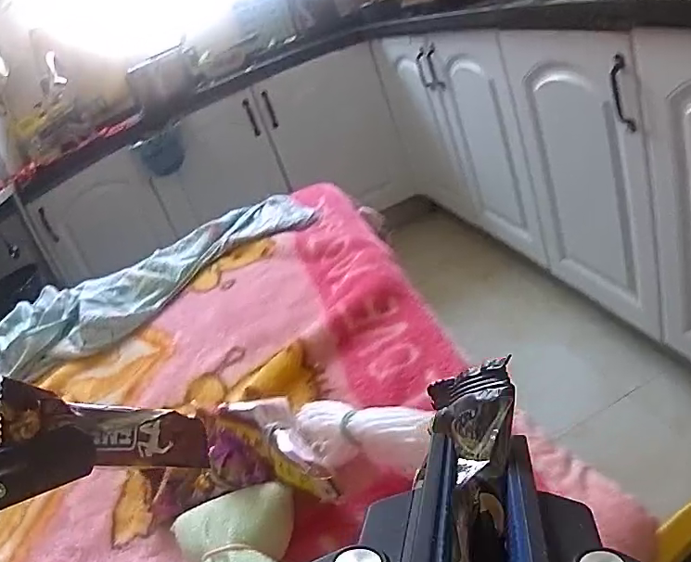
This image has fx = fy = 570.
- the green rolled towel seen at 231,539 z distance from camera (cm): 29.8
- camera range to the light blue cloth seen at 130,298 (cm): 76.2
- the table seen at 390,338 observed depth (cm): 47.1
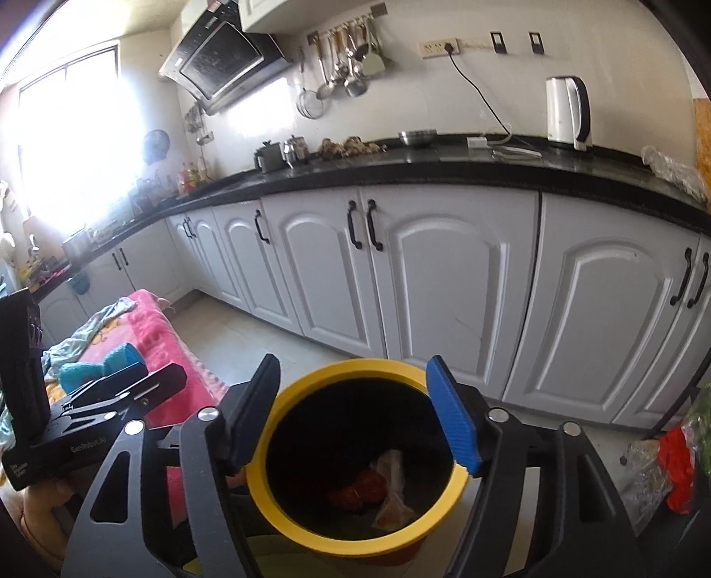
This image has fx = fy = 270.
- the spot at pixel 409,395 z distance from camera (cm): 35.9
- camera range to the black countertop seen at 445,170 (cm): 44.4
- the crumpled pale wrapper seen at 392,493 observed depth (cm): 38.3
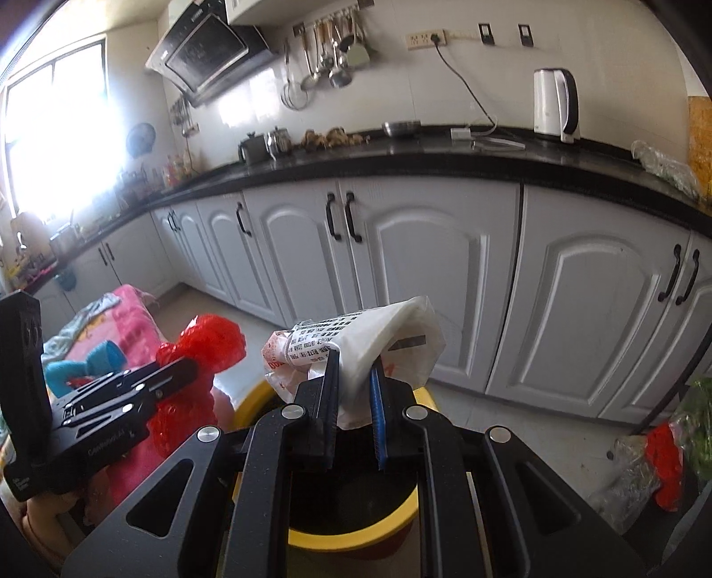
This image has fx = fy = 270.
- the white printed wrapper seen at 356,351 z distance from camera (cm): 11.1
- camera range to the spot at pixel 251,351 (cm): 118.5
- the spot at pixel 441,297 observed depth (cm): 61.4
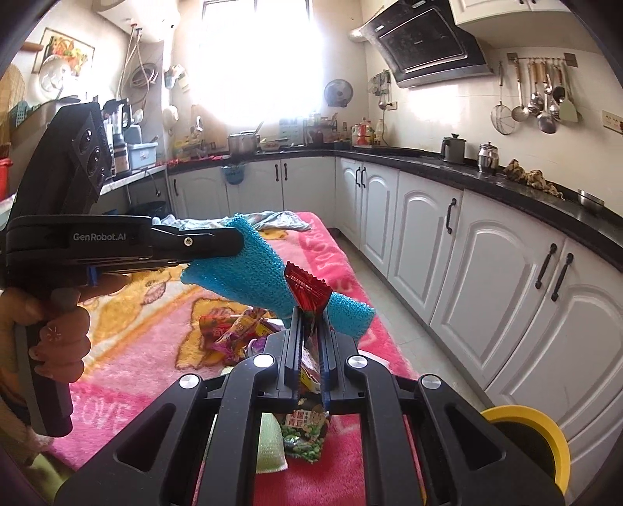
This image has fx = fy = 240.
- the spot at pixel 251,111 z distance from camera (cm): 184.5
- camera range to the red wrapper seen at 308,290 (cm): 11.4
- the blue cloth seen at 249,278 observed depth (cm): 15.5
